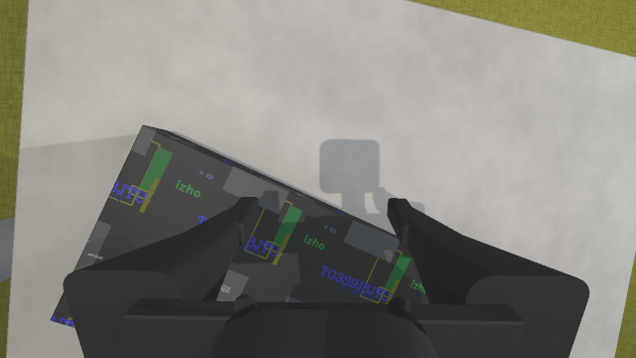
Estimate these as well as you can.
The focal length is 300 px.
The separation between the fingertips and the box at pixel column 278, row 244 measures 0.073 m.
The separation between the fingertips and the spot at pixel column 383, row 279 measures 0.109 m.
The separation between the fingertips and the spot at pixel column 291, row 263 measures 0.080 m.
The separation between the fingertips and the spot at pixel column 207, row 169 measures 0.091 m.
